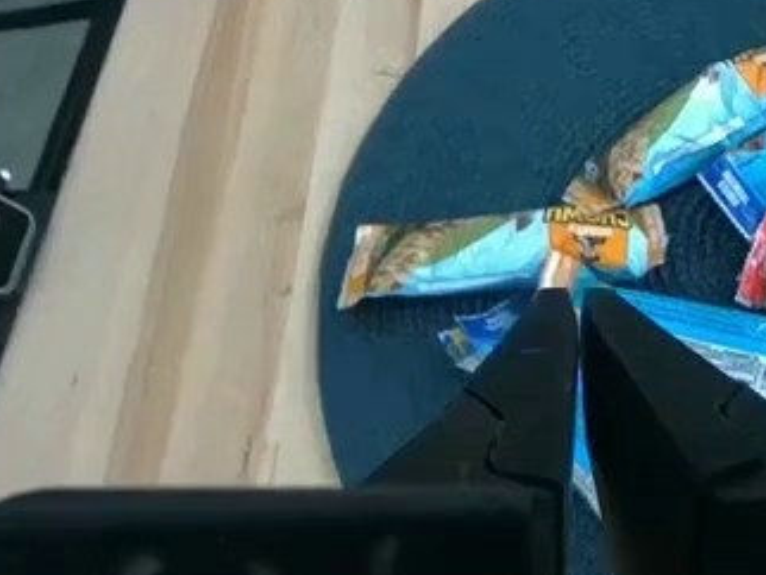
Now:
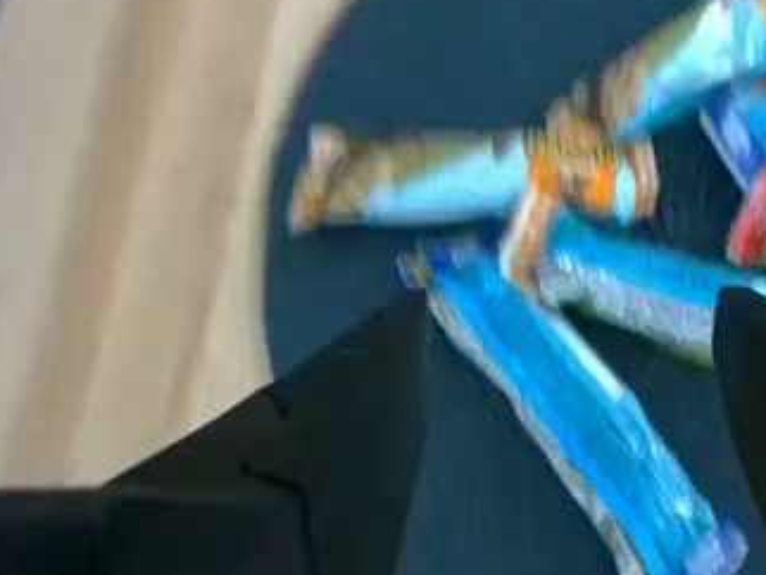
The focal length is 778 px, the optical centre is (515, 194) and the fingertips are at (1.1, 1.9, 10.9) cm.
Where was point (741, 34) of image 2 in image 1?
[728, 103]
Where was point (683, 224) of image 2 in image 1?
[694, 275]
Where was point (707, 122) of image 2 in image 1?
[706, 182]
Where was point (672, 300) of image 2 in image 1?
[687, 339]
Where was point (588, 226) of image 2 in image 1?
[607, 282]
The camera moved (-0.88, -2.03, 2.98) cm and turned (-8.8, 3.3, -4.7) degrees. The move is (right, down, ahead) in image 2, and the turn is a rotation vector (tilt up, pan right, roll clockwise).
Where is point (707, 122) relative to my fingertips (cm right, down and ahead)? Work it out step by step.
Match in image 1: (706, 182)
Lens distortion: small
Without the rotation = (706, 182) rotated by (8.8, -3.3, 4.7) degrees = (666, 76)
Shift in y = 76 - 122 = -46 px
Pixels from centre = 76 - 194 = -118 px
Depth = (focal length * move down - pixels from centre * move ahead) / shift = (778 * (-2.03) - (-118) * 2.98) / (-46) = (-1579.34 - (-351.64)) / (-46) = -1227.7 / (-46) = 26.7 cm
Right of the camera = (x - centre x) * depth / focal length = (707 - 515) * 26.7 / 778 = 6.6 cm
Down from the camera = (y - centre y) * depth / focal length = (122 - 194) * 26.7 / 778 = -2.5 cm
From the fingertips = (right, down, depth) - fingertips = (6.6, -2.5, 26.7) - (1.1, 1.9, 10.9) = (5.5, -4.4, 15.8) cm
Between the fingers? no
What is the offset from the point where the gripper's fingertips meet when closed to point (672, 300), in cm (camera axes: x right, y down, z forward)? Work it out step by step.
Match in image 1: (687, 339)
Lens distortion: small
Without the rotation = (687, 339) rotated by (8.8, -3.3, 4.7) degrees = (631, 228)
Shift in y = 228 - 300 = -72 px
Pixels from centre = 228 - 194 = 34 px
Depth = (focal length * move down - pixels from centre * move ahead) / shift = (778 * (-2.03) - 34 * 2.98) / (-72) = (-1579.34 - 101.32) / (-72) = -1680.66 / (-72) = 23.3 cm
Right of the camera = (x - centre x) * depth / focal length = (672 - 515) * 23.3 / 778 = 4.7 cm
Down from the camera = (y - centre y) * depth / focal length = (300 - 194) * 23.3 / 778 = 3.2 cm
From the fingertips = (right, down, depth) - fingertips = (4.7, 3.2, 23.3) - (1.1, 1.9, 10.9) = (3.6, 1.3, 12.4) cm
Between the fingers? no
